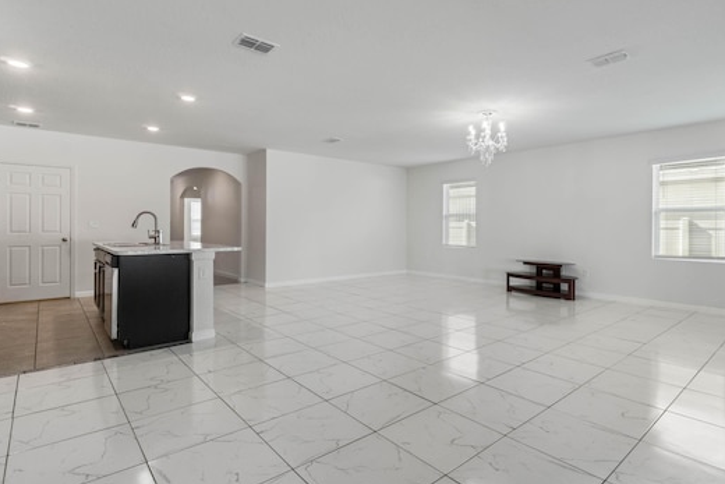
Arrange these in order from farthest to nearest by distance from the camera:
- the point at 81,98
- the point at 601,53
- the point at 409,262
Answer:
the point at 409,262, the point at 81,98, the point at 601,53

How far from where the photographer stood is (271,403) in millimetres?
2704

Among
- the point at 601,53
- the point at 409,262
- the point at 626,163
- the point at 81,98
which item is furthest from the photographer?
the point at 409,262

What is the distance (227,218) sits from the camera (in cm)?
891

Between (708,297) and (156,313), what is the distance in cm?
670

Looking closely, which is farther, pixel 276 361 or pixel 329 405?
pixel 276 361

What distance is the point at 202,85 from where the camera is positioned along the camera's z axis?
13.3ft

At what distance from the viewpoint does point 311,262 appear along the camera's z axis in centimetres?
808

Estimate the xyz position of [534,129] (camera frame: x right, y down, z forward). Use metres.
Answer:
(2.48, -1.62, 5.43)

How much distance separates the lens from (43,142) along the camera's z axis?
633 cm

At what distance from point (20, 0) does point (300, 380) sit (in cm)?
307

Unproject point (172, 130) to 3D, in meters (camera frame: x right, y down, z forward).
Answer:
(-2.80, -1.66, 6.06)

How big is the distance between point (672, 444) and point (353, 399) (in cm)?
186

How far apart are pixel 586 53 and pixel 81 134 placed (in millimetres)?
7116

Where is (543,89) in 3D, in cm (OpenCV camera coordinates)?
(184, -155, 384)

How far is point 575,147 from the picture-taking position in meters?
6.31

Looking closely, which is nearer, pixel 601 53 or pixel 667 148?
pixel 601 53

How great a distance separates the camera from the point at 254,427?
2.40 m

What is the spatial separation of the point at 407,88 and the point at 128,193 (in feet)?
17.5

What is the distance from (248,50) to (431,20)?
1494 mm

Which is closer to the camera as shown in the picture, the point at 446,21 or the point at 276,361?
the point at 446,21

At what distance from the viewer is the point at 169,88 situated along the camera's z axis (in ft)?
13.7

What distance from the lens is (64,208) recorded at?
651 centimetres
